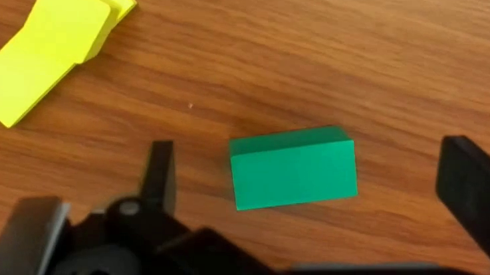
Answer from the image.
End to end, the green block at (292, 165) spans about 5.6 centimetres.
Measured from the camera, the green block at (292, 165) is 22.2 centimetres away.
